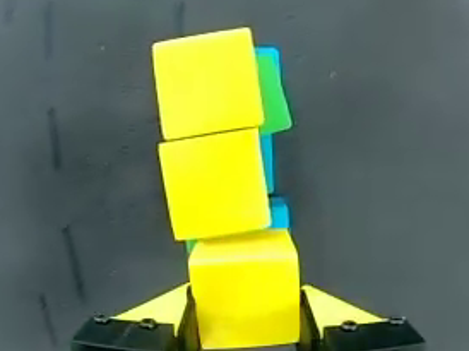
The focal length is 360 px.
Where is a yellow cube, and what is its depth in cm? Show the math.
Location: (243, 286)
Endpoints: (192, 295), (300, 284)
Apparent size = sqrt((300 - 192)^2 + (295 - 284)^2) = 109 px
Real size ≈ 3.1 cm
Depth = focal length * real size / apparent size = 360 * 3.1 / 109 = 10.2 cm
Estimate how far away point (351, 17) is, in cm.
19.4
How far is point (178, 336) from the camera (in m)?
0.082
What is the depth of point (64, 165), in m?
0.193
